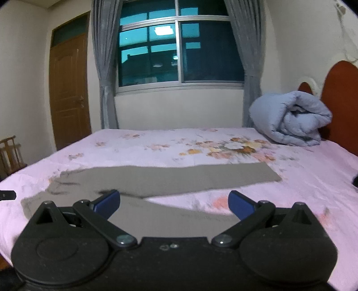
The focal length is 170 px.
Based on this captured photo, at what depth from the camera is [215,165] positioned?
2.070 ft

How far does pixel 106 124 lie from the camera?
71.98 inches

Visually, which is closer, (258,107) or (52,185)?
(52,185)

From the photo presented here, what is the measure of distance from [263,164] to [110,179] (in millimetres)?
589

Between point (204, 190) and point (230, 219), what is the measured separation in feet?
0.47

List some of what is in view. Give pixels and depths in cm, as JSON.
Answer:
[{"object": "duvet", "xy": [290, 119], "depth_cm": 79.5}, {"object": "bed", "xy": [313, 170], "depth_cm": 52.4}, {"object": "pants", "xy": [179, 179], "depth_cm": 54.9}]

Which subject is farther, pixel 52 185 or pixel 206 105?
pixel 206 105

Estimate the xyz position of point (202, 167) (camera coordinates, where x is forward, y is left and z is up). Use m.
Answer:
(0.624, -0.097, -0.057)

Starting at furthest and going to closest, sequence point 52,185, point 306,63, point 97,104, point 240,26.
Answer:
point 97,104
point 240,26
point 306,63
point 52,185

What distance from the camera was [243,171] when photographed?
1.872ft

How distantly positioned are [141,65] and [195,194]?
6.147 ft

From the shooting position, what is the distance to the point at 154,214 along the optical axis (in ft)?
1.26

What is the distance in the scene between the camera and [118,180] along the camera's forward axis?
530 mm

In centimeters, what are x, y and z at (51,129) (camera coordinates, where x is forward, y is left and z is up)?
(210.5, 200.6, 36.3)

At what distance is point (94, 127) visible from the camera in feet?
6.59

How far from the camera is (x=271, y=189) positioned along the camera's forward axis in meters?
0.45

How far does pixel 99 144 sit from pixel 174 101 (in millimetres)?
1070

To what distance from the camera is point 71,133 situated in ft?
6.82
